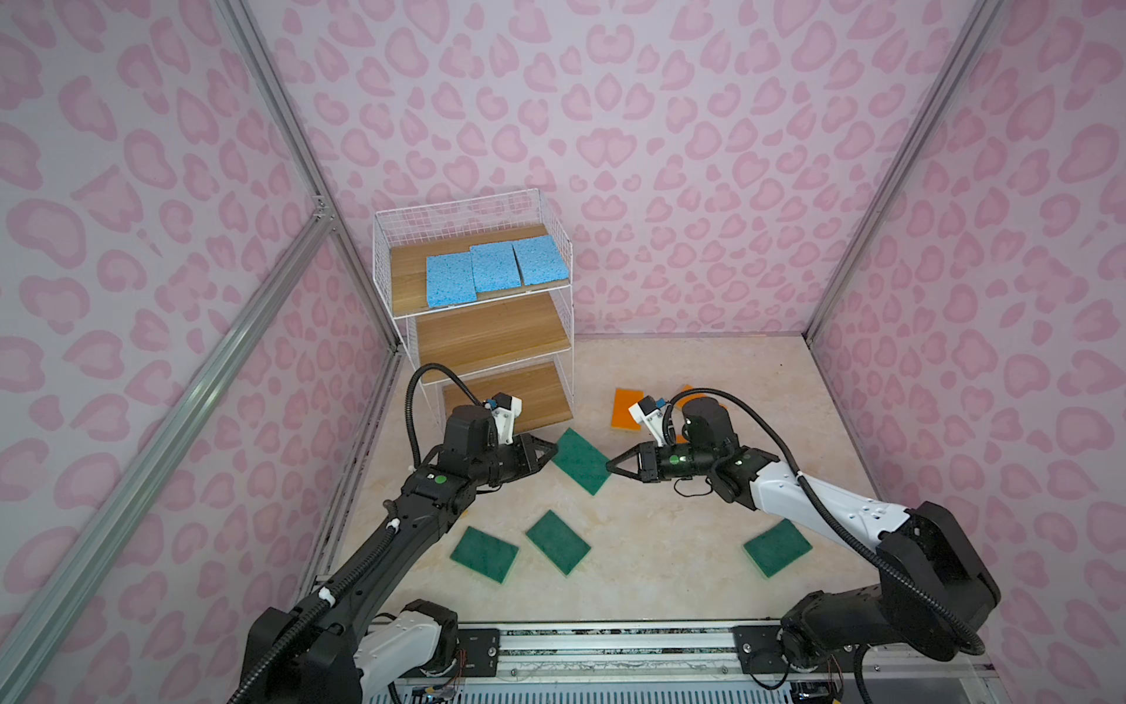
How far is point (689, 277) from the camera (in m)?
1.13
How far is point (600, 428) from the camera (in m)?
1.04
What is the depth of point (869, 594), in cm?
52.8
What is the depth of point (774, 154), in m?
0.90
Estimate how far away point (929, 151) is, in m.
0.85
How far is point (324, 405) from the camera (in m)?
0.97
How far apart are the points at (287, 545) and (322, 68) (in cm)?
87.7
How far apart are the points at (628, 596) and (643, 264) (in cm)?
74.2
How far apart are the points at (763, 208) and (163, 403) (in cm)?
113.1
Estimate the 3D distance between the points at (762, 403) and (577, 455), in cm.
54.6
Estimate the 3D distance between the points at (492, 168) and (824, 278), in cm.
85.9
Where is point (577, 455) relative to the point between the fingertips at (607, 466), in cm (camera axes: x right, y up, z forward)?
-5.3, 1.8, 0.7
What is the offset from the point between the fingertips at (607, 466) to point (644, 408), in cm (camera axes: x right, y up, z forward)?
6.4, 10.5, -2.0
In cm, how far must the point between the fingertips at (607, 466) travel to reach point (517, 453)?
17.2
